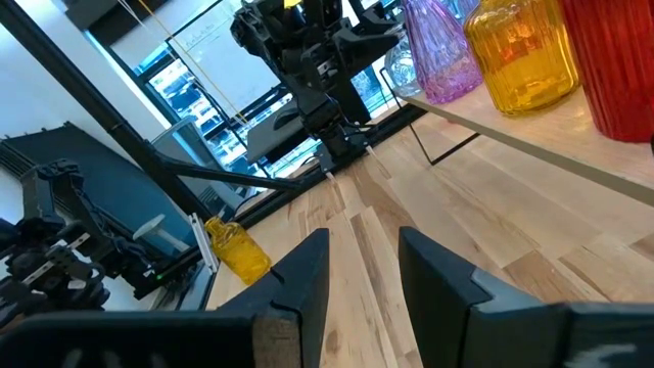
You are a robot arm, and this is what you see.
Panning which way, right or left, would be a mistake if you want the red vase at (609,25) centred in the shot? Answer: left
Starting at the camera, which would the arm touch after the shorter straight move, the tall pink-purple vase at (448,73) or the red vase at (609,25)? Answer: the red vase
